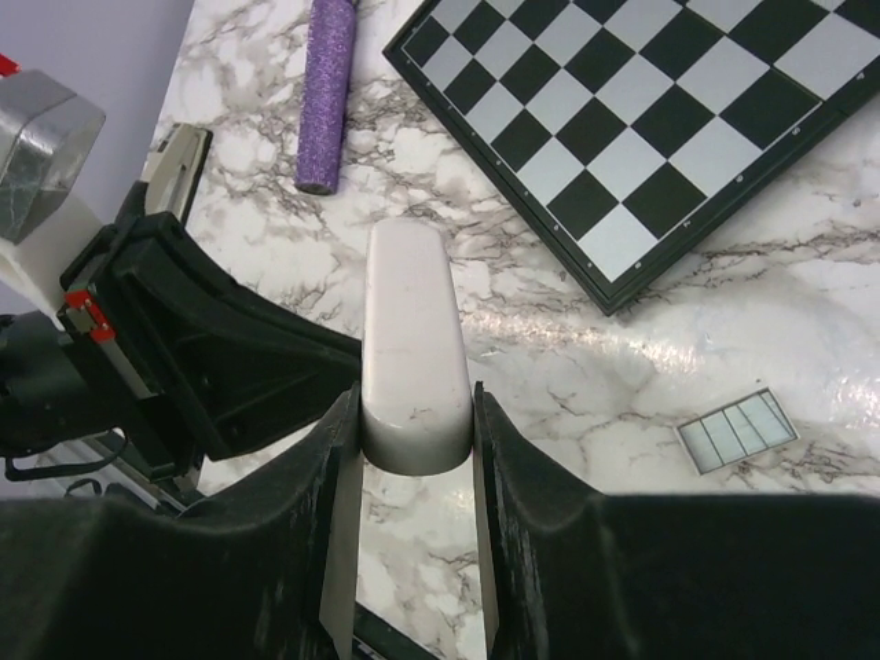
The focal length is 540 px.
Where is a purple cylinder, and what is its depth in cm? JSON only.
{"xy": [325, 110], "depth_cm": 48.1}
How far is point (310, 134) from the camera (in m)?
0.48
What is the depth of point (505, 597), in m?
0.09
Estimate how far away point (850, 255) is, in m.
0.28
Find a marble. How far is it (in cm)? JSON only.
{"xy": [772, 305], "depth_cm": 29.7}
